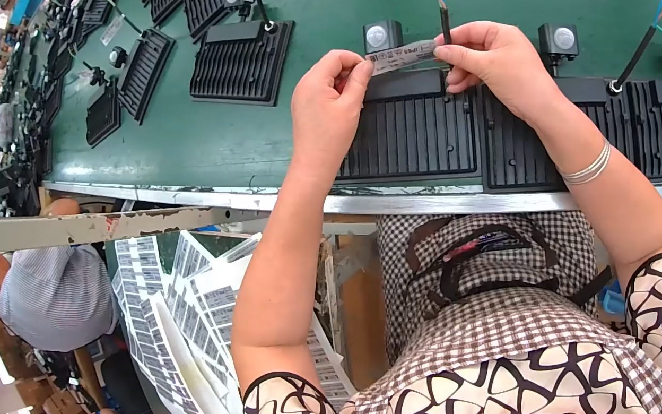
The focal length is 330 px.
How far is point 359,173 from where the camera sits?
374 mm

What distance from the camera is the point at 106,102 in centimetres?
62.3

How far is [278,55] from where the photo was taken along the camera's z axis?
419mm

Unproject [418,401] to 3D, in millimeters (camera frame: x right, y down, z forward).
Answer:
(55, 144, 200)

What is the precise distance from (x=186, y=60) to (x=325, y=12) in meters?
0.29

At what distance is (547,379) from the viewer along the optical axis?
17.2 centimetres

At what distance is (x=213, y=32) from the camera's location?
0.46 m

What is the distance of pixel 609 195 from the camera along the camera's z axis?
207mm

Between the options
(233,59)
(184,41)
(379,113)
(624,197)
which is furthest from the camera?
(184,41)

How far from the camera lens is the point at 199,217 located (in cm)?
46.9

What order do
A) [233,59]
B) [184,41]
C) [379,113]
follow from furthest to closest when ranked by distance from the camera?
[184,41], [233,59], [379,113]

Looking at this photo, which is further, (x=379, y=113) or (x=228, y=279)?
(x=228, y=279)

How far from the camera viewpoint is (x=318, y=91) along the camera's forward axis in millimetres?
272

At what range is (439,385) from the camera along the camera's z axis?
0.21 meters

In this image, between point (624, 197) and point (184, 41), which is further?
point (184, 41)

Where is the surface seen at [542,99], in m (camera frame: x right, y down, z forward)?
(0.167, -0.084, 0.209)

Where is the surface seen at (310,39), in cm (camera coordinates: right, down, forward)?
(-3.6, -23.0, 41.4)

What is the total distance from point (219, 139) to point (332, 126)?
274 mm

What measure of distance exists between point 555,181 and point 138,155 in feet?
2.37

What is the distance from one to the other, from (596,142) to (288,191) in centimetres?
28.2

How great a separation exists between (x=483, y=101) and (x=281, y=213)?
24.3 cm

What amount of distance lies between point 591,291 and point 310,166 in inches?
17.74

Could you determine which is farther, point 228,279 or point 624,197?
point 228,279
